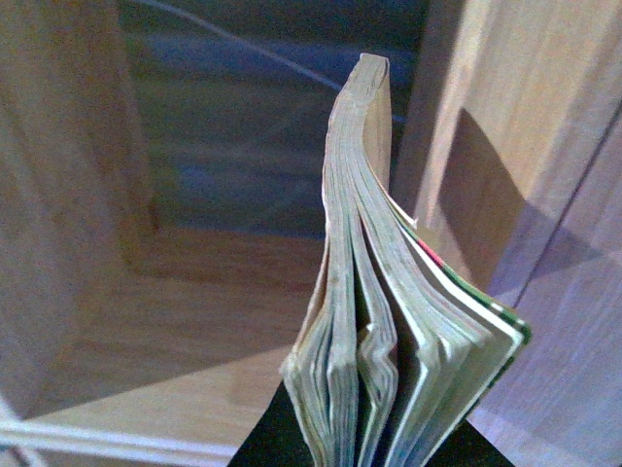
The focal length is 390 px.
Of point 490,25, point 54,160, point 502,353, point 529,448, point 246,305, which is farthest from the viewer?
point 246,305

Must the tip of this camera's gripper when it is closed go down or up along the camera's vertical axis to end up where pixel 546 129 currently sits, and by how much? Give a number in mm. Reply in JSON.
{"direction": "up", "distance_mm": 68}

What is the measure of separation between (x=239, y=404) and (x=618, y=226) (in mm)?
303

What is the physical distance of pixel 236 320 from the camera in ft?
1.372

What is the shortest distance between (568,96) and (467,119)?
124 mm

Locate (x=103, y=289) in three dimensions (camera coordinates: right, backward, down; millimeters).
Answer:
(-231, -427, 57)

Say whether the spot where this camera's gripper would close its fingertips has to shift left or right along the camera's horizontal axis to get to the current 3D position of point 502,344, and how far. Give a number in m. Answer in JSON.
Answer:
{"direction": "right", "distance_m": 0.024}

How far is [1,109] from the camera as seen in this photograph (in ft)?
0.936

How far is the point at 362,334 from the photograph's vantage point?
2.70 inches

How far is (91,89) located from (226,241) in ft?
0.774

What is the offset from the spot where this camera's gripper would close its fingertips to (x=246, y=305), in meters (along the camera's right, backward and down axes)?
(-0.081, -0.336, 0.054)

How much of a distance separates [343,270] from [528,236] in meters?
0.143

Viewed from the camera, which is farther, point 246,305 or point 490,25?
point 246,305

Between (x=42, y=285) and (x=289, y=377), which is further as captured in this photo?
(x=42, y=285)

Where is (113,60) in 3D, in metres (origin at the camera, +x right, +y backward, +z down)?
(-0.223, -0.431, -0.199)

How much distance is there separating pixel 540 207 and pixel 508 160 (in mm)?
35

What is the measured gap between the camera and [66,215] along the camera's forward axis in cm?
36.2

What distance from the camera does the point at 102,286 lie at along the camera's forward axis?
1.394ft

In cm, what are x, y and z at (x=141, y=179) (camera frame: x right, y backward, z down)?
(-22.4, -50.8, -7.7)

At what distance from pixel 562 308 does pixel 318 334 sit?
19.1 centimetres

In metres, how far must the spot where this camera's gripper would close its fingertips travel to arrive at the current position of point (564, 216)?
0.130

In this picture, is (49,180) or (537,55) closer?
(537,55)

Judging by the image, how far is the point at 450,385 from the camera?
6.5 cm

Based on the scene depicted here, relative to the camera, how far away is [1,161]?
28.6 centimetres

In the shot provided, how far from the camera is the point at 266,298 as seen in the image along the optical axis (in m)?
0.449

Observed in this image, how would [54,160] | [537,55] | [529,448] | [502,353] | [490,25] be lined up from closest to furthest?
[502,353] < [537,55] < [490,25] < [529,448] < [54,160]

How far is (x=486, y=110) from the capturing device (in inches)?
9.17
